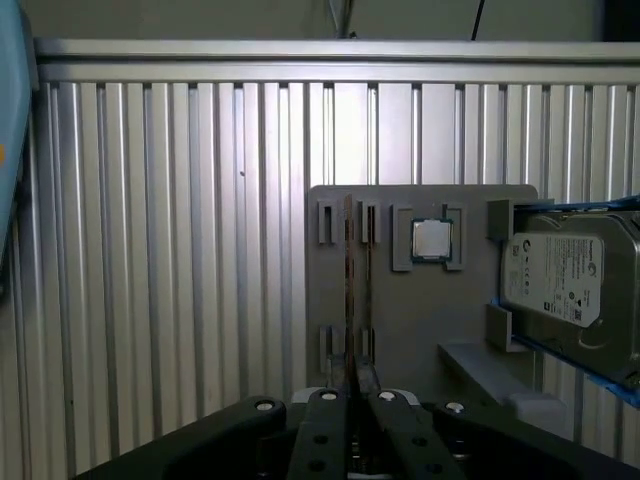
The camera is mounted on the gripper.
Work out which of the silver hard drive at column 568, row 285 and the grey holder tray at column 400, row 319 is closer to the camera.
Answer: The silver hard drive.
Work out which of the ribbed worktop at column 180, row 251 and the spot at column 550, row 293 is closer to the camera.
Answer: The spot at column 550, row 293.
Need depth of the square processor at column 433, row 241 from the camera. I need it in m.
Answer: Roughly 0.34 metres.
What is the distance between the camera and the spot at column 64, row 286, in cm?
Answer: Roughly 35 centimetres.
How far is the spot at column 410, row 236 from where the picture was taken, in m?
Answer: Roughly 0.34 metres.
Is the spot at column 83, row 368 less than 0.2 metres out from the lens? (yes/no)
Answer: No.
